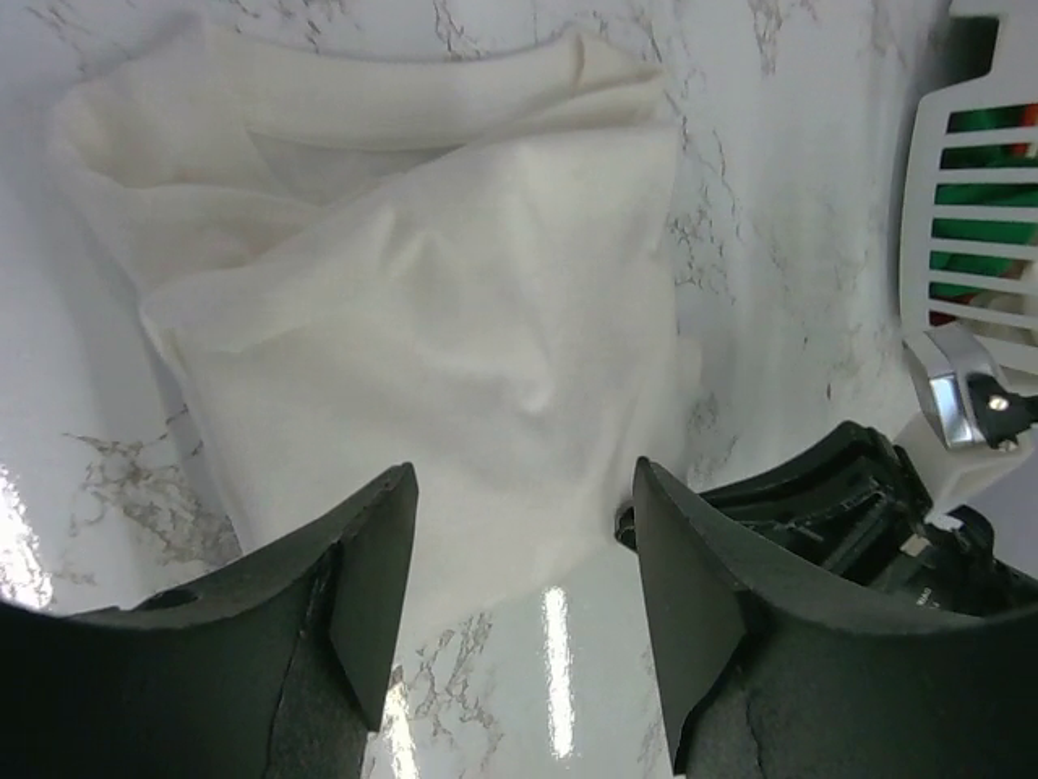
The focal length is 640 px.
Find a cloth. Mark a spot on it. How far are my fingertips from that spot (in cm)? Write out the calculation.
Where the fingertips would meet: at (521, 471), depth ≈ 14.9 cm
Cloth: at (391, 263), depth ≈ 23.5 cm
Forward = object depth − fingertip depth = 23.5 − 14.9 = 8.6 cm
Right of the fingertips ≈ -4.9 cm
Down from the fingertips ≈ -6.6 cm
Straight-line distance = √(forward² + right² + down²) = √(8.6² + (-4.9)² + (-6.6)²) = 11.9 cm
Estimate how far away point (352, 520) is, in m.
0.103
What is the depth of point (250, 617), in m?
0.062
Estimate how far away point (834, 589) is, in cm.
7.5
